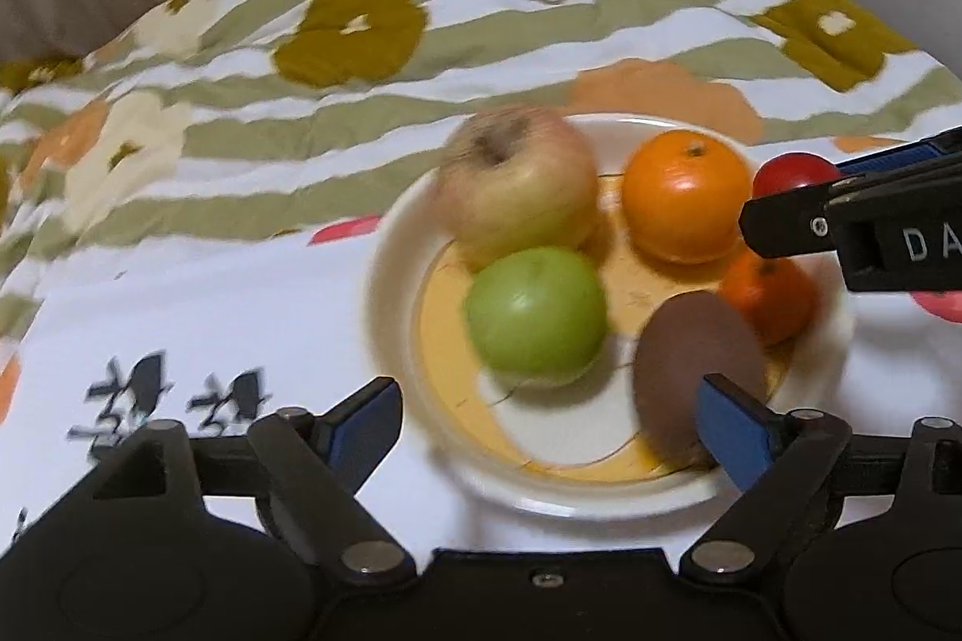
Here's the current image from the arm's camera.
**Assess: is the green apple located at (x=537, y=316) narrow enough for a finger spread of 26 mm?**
no

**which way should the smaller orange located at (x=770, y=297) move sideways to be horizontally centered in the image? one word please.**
left

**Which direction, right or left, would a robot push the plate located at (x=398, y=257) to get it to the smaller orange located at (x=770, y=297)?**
right

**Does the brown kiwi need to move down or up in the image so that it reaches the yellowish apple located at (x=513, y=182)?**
up

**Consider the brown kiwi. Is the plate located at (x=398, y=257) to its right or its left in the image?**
left

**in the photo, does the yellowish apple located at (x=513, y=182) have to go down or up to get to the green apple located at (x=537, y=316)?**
down

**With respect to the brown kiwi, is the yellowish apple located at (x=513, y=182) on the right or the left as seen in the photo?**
left

